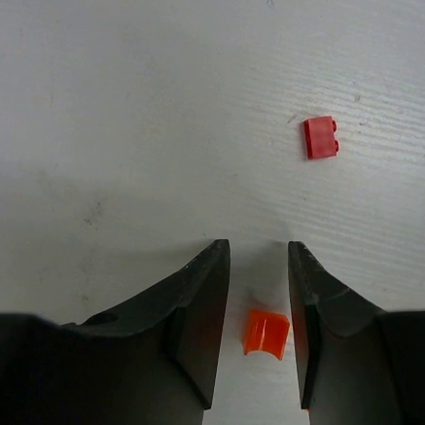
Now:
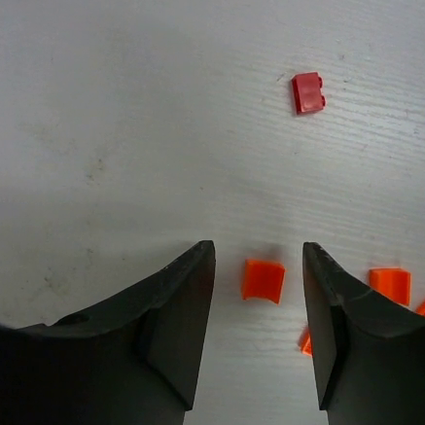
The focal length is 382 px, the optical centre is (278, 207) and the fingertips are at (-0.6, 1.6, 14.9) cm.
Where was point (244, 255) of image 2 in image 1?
[248, 305]
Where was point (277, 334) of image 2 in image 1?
[280, 387]
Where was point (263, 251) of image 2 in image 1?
[268, 302]
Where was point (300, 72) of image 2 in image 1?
[312, 115]
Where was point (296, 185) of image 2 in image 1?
[305, 231]
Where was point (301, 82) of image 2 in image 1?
[314, 126]
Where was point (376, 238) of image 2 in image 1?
[388, 290]
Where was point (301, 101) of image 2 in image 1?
[312, 146]
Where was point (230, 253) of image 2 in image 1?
[235, 302]
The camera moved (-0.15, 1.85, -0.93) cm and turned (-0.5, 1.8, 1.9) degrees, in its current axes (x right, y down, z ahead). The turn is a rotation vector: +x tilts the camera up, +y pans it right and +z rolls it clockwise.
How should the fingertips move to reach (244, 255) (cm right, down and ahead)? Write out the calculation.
In image 1: (248, 305)
Lens distortion: small
Corrected for the turn = (248, 305) rotated by (0.5, -1.8, -1.9) degrees = (239, 303)
Parallax in y = 303 - 255 = 48 px
Pixels from centre = 303 - 207 = 96 px
Depth = (focal length × move down - pixels from centre × move ahead) / parallax = (382 × 1.85 - 96 × (-0.93)) / 48 = (706.7 - (-89.28)) / 48 = 795.98 / 48 = 16.6 cm
Right of the camera = (x - centre x) × depth / focal length = (244 - 278) × 16.6 / 382 = -1.5 cm
Down from the camera = (y - centre y) × depth / focal length = (255 - 207) × 16.6 / 382 = 2.1 cm
From the fingertips = (right, down, depth) - fingertips = (-1.5, 2.1, 16.6) - (-0.6, 1.6, 14.9) = (-0.9, 0.5, 1.7) cm
Would closing now pinch that exact spot? maybe
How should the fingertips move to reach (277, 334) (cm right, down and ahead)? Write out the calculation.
In image 1: (280, 387)
Lens distortion: small
Corrected for the turn = (280, 387) rotated by (0.5, -1.8, -1.9) degrees = (274, 383)
Parallax in y = 383 - 334 = 49 px
Pixels from centre = 383 - 207 = 176 px
Depth = (focal length × move down - pixels from centre × move ahead) / parallax = (382 × 1.85 - 176 × (-0.93)) / 49 = (706.7 - (-163.68)) / 49 = 870.38 / 49 = 17.8 cm
Right of the camera = (x - centre x) × depth / focal length = (277 - 278) × 17.8 / 382 = 0.0 cm
Down from the camera = (y - centre y) × depth / focal length = (334 - 207) × 17.8 / 382 = 5.9 cm
From the fingertips = (right, down, depth) - fingertips = (0.0, 5.9, 17.8) - (-0.6, 1.6, 14.9) = (0.6, 4.3, 2.9) cm
Would closing now pinch that exact spot? no
